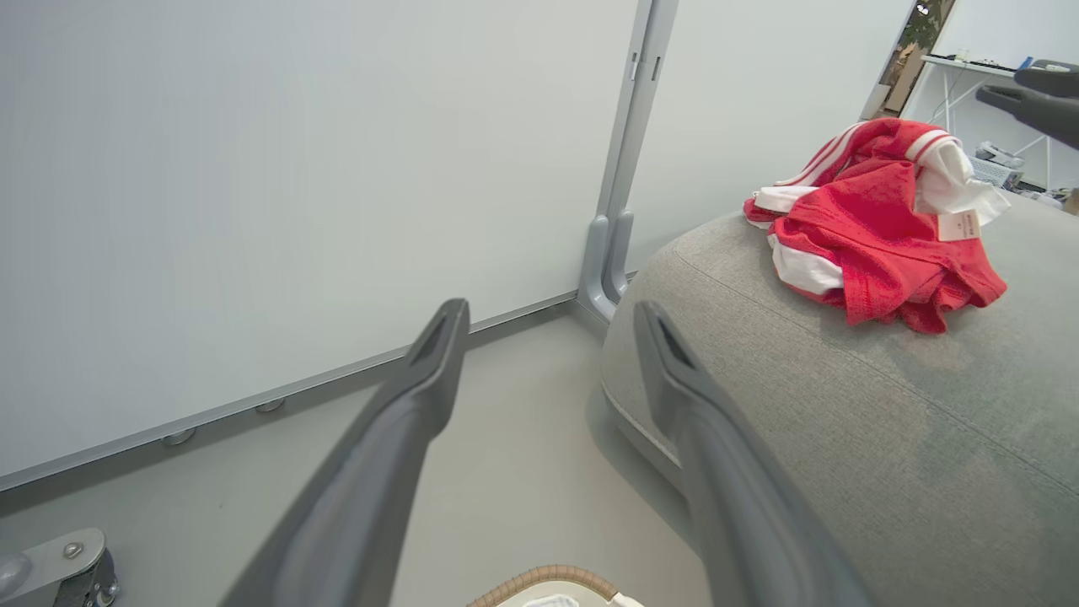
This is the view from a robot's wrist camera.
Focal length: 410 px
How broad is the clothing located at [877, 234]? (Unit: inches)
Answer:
It measures about 6.6 inches.
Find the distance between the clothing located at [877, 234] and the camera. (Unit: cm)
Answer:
About 36.6 centimeters.
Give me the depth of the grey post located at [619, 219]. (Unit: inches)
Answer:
Close to 31.1 inches.
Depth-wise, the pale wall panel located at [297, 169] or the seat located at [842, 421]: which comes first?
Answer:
Pretty sure it's the seat.
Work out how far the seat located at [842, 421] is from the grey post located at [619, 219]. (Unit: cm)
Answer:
Best guess: 52.5 centimeters.
